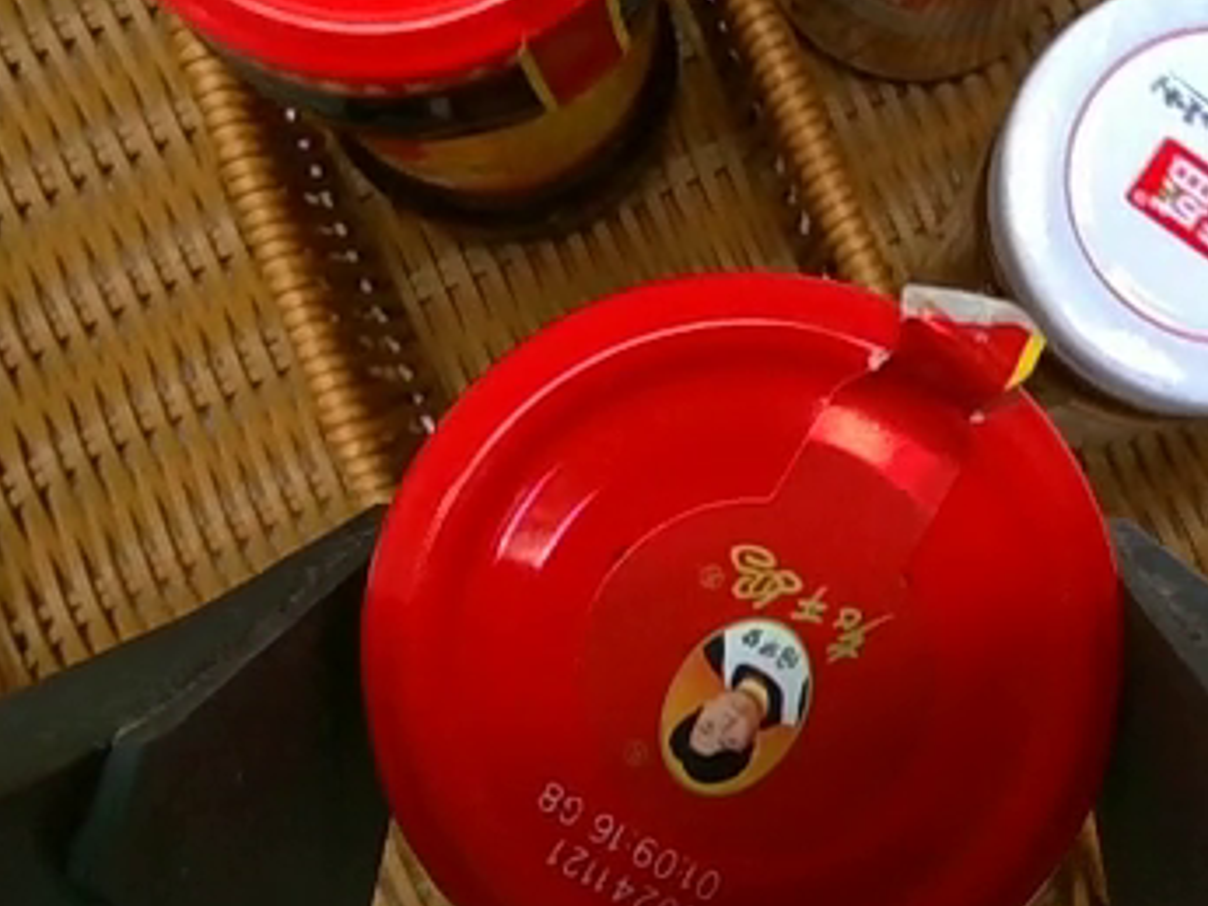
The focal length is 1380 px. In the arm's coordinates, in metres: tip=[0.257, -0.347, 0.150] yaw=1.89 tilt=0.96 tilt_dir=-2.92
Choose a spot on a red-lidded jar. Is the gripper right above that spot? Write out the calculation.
Red-lidded jar: at (740, 613)
Where the gripper would land: (747, 545)
Error right in the image ≈ -0.005 m
Error up in the image ≈ -0.005 m
Image right, in the arm's axes = (cos(yaw), sin(yaw)) = (cos(1.89), sin(1.89)) = (-0.314, 0.949)
Image up, in the arm's axes = (-sin(yaw), cos(yaw)) = (-0.949, -0.314)
Move = error right · image right + error up · image up = -0.005 · (-0.314, 0.949) + (-0.005) · (-0.949, -0.314) = (0.006, -0.003) m
Goal = tip + move = (0.257, -0.347) + (0.006, -0.003) = (0.263, -0.350) m
Distance to move = √(0.006² + (-0.003)²) = 0.007 m
Lined up (within 0.02 m)? 0.007 < 0.02, so yes
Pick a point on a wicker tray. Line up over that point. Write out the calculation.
Wicker tray: at (64, 334)
Where the gripper would land: (747, 545)
Error right in the image ≈ -0.121 m
Error up in the image ≈ 0.036 m
Image right, in the arm's axes = (cos(yaw), sin(yaw)) = (cos(1.89), sin(1.89)) = (-0.314, 0.949)
Image up, in the arm's axes = (-sin(yaw), cos(yaw)) = (-0.949, -0.314)
Move = error right · image right + error up · image up = -0.121 · (-0.314, 0.949) + 0.036 · (-0.949, -0.314) = (0.004, -0.126) m
Goal = tip + move = (0.257, -0.347) + (0.004, -0.126) = (0.261, -0.473) m
Distance to move = √(0.004² + (-0.126)²) = 0.126 m
Already lined up (within 0.02 m)? 0.126 ≥ 0.02, so no
